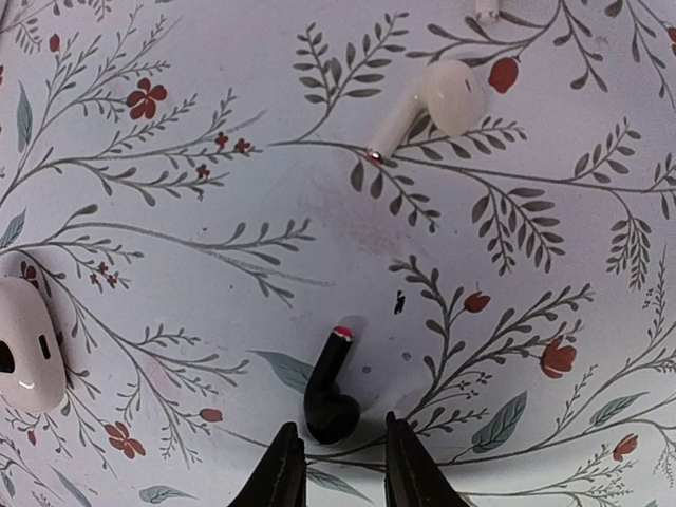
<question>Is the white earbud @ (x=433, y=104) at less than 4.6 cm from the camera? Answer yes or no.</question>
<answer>no</answer>
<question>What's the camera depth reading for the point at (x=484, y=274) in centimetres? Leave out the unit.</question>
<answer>9</answer>
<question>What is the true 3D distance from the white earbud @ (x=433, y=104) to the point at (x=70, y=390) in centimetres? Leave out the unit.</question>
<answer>16</answer>
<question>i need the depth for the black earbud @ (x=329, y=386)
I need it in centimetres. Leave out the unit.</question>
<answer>9</answer>
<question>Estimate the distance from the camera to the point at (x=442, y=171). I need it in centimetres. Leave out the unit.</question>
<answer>9</answer>
